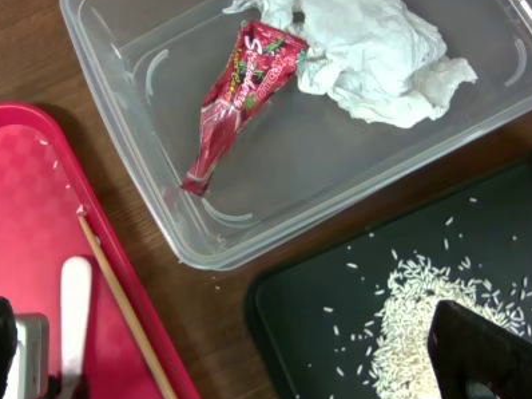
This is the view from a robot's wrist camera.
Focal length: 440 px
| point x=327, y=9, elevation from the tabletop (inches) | 2.2 |
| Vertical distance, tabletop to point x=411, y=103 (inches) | 0.8 |
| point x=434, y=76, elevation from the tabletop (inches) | 0.8 |
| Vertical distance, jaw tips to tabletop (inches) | 8.8 |
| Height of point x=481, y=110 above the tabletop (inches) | 0.0 |
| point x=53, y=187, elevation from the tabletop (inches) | 0.0 |
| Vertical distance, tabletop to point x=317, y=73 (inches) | 1.0 |
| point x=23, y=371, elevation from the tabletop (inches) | 4.5 |
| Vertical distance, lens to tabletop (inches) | 12.7 |
